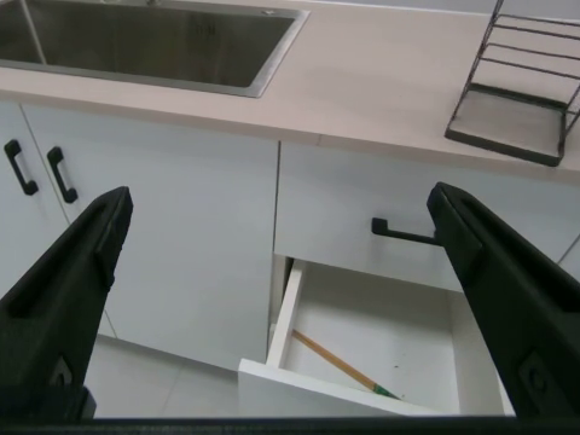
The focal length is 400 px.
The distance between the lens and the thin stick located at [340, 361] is 70 centimetres.
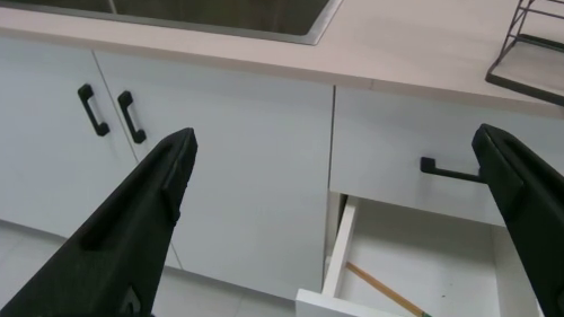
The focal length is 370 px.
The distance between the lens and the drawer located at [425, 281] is 69 centimetres.
